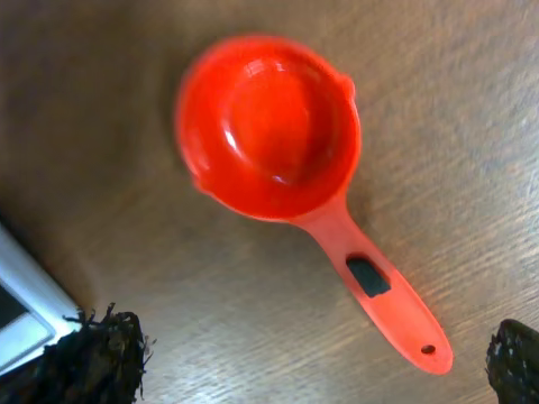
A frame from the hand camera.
(1) In the direction the gripper is pointing, how far off is the empty orange-red scoop @ (291, 168) in cm? It may not be in the frame, in which case answer "none".
Solution: 6.5
